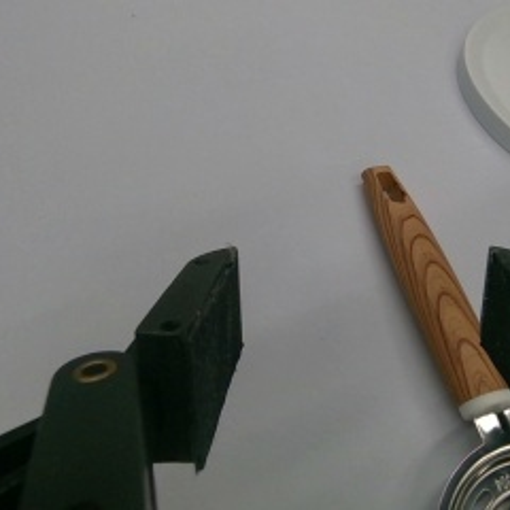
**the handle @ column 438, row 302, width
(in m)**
Roughly 0.020 m.

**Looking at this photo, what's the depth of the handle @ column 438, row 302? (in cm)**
Depth: 17.3 cm.

